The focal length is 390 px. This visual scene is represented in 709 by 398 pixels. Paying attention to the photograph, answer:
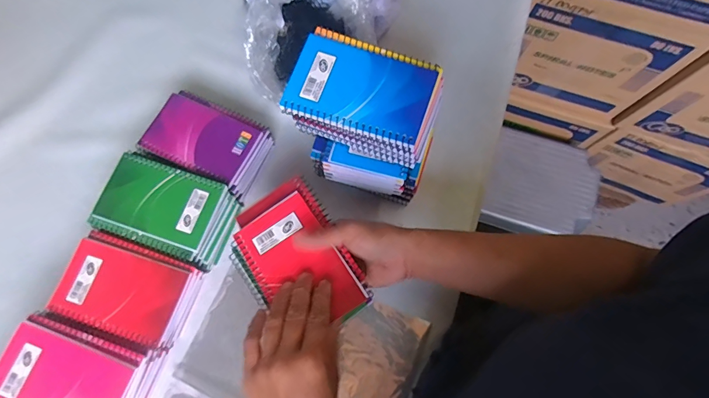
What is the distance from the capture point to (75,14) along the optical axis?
580 millimetres

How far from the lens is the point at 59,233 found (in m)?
0.496

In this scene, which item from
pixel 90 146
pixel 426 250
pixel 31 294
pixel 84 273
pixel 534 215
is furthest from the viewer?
pixel 534 215

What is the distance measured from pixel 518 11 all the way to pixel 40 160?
28.37 inches

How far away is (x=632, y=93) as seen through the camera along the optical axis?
2.620ft

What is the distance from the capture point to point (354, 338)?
462 millimetres

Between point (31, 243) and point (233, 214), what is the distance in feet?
0.852

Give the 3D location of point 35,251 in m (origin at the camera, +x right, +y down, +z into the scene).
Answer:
(-0.401, 0.066, 0.486)

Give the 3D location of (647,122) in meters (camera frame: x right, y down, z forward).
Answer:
(0.644, -0.169, 0.851)

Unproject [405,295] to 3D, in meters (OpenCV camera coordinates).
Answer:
(0.060, 0.116, 0.463)

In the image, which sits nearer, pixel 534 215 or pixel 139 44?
pixel 139 44

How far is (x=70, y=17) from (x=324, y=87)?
48.1cm

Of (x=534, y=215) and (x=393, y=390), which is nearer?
(x=393, y=390)

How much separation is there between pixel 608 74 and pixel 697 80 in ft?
0.461

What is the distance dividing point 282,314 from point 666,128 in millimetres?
933

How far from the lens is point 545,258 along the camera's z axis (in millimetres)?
325

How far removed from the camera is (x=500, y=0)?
594 millimetres

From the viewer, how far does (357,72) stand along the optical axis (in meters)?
0.363

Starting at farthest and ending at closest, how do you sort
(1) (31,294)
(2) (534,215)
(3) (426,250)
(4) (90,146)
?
(2) (534,215) > (4) (90,146) > (1) (31,294) > (3) (426,250)

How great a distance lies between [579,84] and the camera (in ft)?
2.736

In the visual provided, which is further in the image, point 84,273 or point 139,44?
point 139,44

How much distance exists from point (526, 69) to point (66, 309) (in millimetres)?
897

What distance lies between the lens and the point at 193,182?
44.6 centimetres
